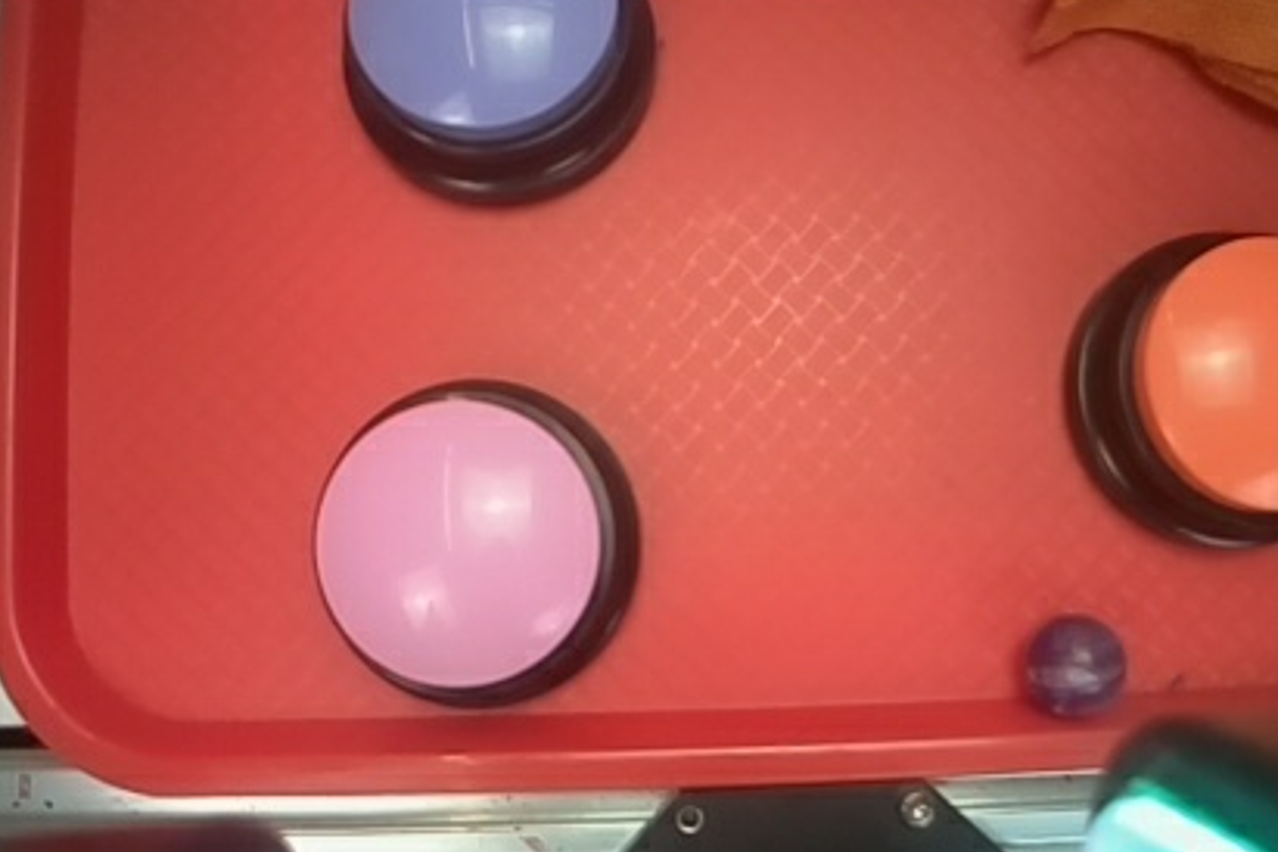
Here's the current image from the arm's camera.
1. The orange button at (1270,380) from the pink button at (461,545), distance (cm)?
Roughly 19.7 centimeters in a straight line.
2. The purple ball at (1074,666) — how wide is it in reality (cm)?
2.6 centimeters wide.
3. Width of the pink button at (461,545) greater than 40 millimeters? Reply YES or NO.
YES
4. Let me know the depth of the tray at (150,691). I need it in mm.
Looks like 272 millimeters.
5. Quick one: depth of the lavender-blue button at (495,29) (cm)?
The depth is 24.9 centimeters.
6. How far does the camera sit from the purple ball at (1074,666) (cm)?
Estimated at 25.4 centimeters.
